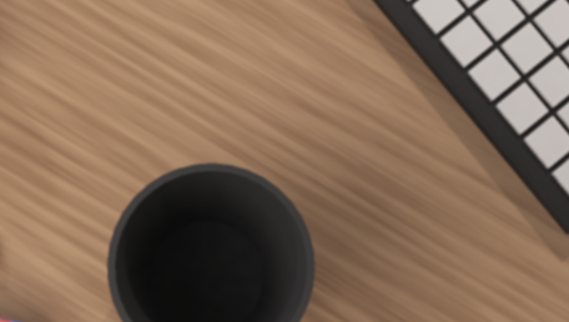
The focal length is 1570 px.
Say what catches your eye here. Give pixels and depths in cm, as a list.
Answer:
- cup (211,267): 68.2 cm

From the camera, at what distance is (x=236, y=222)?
67.1cm

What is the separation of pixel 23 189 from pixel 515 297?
221 millimetres

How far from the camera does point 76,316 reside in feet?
2.228

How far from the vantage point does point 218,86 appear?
2.281ft

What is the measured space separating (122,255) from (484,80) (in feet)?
0.610

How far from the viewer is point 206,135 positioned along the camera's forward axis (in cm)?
69.2

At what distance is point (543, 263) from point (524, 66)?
8.7cm

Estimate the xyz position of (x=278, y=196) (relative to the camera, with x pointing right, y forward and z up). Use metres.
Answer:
(-0.002, 0.593, -0.013)

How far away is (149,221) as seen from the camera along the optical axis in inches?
24.70

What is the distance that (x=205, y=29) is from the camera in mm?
698

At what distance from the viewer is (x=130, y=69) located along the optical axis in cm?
69.4

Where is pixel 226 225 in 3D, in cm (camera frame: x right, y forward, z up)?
(-2.5, 68.4, -2.8)

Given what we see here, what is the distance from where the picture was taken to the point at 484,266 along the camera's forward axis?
2.277 feet
